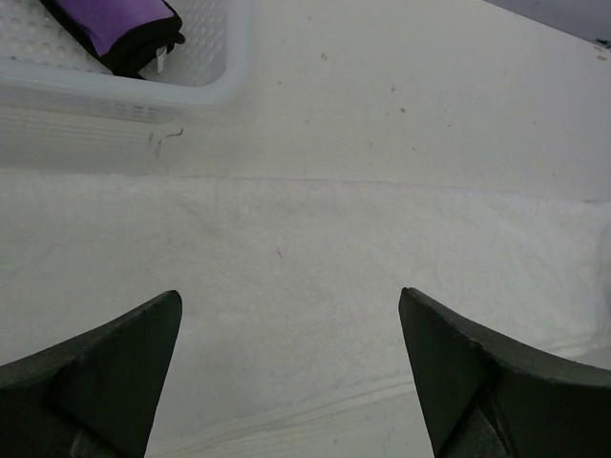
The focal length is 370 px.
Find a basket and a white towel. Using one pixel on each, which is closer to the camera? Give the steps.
Basket: at (48, 73), depth ≈ 18.3 cm
White towel: at (289, 272), depth ≈ 32.0 cm
Comparison: 18.3 < 32.0
Closer to the camera: basket
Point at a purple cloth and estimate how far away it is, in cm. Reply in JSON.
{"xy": [105, 19], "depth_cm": 25.4}
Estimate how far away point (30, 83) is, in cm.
17.9
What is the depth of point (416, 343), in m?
0.127
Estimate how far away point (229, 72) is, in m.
0.226
